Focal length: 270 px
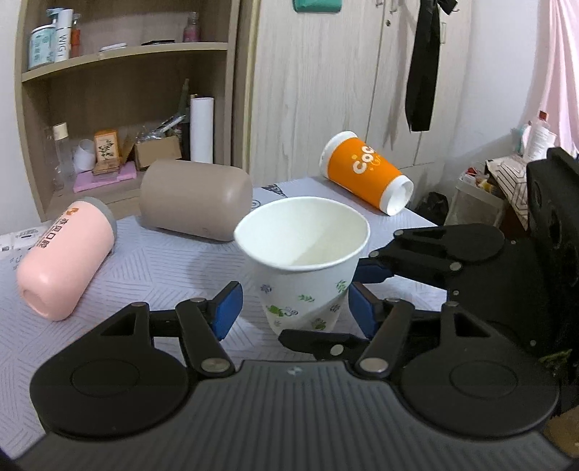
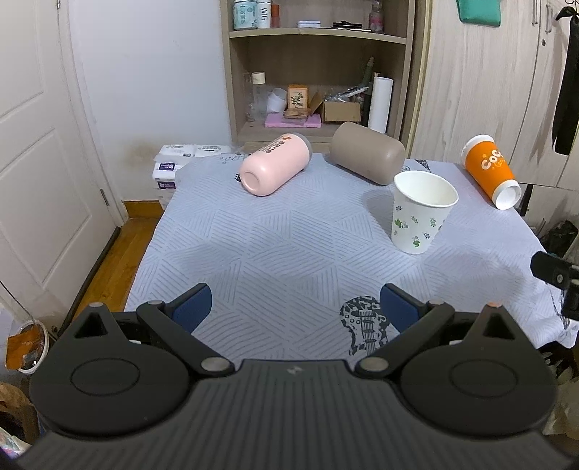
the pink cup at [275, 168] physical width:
61 mm
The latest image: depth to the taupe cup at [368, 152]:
383 mm
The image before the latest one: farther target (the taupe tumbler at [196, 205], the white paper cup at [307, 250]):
The taupe tumbler
